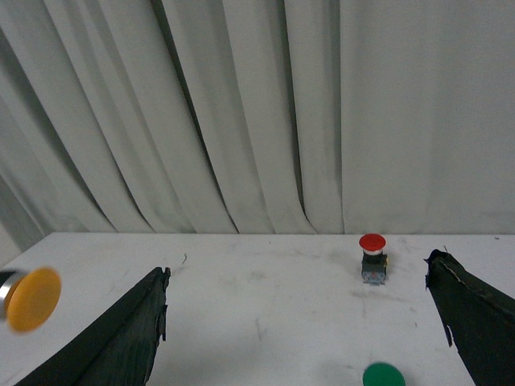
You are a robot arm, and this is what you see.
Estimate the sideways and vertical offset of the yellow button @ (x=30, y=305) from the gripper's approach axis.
left by 13.7 centimetres; down by 7.4 centimetres
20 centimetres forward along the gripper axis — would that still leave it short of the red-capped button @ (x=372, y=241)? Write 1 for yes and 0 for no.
1
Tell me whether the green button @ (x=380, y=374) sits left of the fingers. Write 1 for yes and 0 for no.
0
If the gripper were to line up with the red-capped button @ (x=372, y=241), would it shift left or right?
right
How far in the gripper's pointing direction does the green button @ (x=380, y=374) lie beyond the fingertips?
approximately 10.2 centimetres
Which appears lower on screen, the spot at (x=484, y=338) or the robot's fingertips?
the spot at (x=484, y=338)
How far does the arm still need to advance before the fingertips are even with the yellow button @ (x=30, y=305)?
approximately 4.9 centimetres
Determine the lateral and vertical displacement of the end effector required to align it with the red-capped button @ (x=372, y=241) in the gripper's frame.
right by 16.1 centimetres; down by 22.6 centimetres
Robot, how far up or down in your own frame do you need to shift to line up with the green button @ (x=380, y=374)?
down by 22.8 centimetres
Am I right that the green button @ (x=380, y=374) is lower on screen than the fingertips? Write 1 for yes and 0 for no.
1
